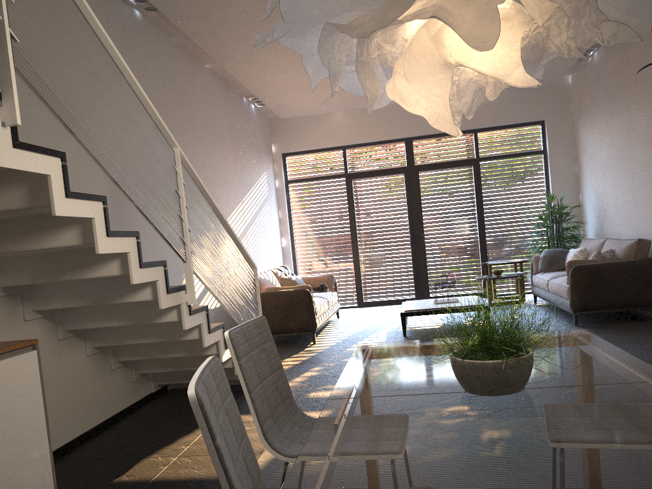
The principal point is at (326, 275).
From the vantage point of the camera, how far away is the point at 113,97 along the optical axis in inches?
111

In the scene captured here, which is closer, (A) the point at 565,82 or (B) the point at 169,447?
(B) the point at 169,447

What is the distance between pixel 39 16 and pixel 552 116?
8.78 metres

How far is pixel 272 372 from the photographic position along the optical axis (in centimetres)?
228

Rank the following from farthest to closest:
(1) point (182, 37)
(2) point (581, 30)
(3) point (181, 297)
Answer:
(1) point (182, 37) > (3) point (181, 297) > (2) point (581, 30)

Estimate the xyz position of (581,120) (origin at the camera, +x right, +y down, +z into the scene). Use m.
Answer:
(4.05, -2.46, 8.93)

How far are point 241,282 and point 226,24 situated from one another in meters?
2.68

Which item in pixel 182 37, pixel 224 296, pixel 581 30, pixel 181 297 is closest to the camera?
pixel 581 30

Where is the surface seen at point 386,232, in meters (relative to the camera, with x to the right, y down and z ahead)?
(1.08, -0.77, 10.10)

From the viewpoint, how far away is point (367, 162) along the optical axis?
1007 centimetres

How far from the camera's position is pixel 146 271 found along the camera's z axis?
3.12 metres

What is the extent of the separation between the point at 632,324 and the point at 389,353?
4.88 metres

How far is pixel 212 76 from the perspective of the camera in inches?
285

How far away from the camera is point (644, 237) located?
22.6 feet

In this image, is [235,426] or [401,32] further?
[401,32]

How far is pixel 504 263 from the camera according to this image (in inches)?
351

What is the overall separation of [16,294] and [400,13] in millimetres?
3021

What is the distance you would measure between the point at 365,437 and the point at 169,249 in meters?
4.51

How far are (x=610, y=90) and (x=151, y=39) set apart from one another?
591 centimetres

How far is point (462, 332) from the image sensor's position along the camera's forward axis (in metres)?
1.61

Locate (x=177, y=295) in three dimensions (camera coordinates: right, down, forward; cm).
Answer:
(-92, 12, 349)

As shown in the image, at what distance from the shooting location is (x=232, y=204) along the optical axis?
24.8 ft

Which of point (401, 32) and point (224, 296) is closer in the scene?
point (401, 32)
